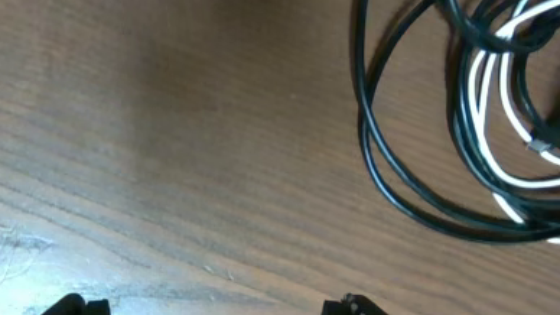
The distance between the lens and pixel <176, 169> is 21.3 centimetres.
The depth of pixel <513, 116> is 27.1 centimetres.
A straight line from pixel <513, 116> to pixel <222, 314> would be 18.7 centimetres long.
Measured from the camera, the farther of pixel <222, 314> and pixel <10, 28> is pixel <222, 314>.
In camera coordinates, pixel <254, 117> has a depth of 22.5 centimetres.
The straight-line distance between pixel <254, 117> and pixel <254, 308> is 9.2 centimetres.
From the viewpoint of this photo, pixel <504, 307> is 27.4 centimetres away.
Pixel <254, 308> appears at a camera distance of 22.8 centimetres.
